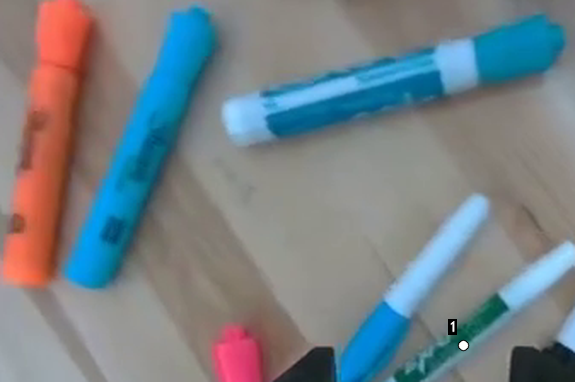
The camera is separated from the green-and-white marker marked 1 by 19.6 cm.
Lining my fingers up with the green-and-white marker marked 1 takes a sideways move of 2.2 cm to the right.
